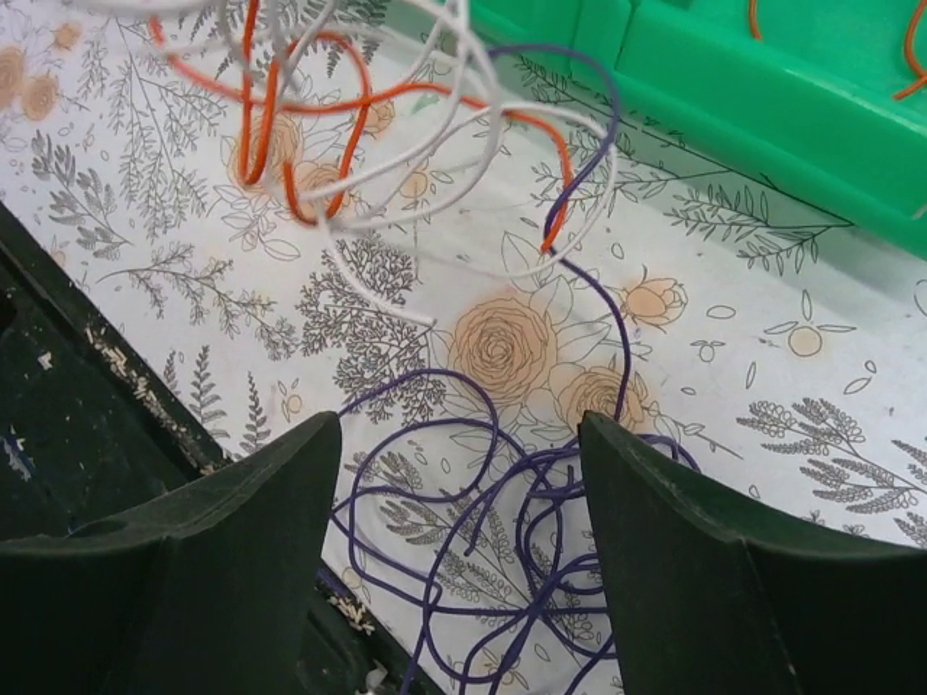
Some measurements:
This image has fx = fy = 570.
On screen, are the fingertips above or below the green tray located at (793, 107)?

Below

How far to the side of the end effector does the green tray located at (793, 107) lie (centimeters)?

Right 8.5 cm

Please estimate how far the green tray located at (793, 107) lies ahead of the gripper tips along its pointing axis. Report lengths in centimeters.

6.0 cm

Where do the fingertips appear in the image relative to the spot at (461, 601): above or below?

Above

